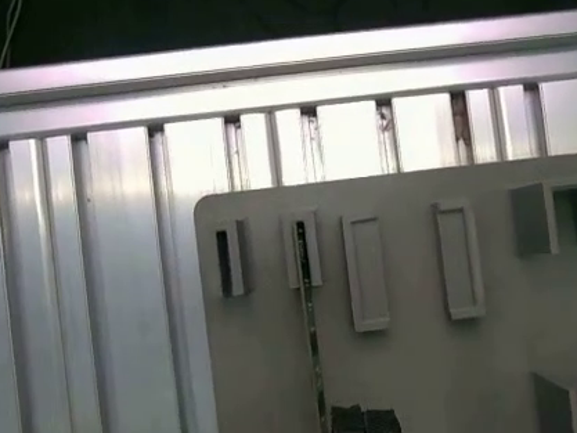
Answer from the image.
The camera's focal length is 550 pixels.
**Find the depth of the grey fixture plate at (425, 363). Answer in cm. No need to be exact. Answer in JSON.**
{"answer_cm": 27}

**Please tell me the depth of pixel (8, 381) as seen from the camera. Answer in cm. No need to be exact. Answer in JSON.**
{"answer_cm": 29}

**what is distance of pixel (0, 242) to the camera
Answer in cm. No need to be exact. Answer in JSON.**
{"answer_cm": 29}

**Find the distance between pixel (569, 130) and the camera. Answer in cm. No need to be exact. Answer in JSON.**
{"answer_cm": 28}

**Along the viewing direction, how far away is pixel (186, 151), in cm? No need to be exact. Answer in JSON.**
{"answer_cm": 29}

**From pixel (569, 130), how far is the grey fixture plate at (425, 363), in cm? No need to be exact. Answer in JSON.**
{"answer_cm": 14}

